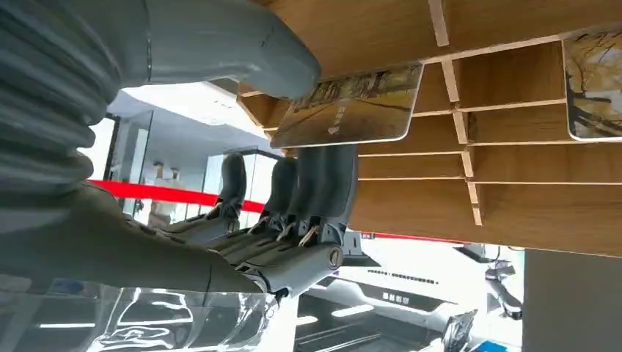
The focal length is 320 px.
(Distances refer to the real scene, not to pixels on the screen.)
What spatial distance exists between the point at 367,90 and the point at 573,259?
0.272 metres

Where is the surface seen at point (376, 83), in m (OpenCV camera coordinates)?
(0.022, -0.032, 0.107)

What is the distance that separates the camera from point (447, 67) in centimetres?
10.4

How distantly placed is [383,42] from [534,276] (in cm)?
26.5

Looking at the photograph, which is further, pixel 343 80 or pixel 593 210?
pixel 593 210

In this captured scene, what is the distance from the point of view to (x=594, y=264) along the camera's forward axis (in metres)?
0.255

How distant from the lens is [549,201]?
0.609 ft

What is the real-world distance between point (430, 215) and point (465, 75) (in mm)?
126

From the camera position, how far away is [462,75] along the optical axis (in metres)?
0.117

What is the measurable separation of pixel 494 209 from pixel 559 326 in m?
0.132

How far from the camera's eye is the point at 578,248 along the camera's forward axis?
171 millimetres

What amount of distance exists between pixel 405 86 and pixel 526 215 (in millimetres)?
143

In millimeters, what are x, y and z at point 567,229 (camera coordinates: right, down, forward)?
(144, 29, 177)

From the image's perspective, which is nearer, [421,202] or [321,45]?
[321,45]

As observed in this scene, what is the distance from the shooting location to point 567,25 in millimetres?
82

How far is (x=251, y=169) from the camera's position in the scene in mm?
3737

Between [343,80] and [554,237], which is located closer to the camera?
[343,80]

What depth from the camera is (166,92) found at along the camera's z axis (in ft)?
0.892

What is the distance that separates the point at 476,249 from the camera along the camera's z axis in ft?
10.174

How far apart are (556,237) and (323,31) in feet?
0.559

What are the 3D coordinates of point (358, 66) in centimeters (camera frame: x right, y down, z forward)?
(1.7, -4.1, 11.5)
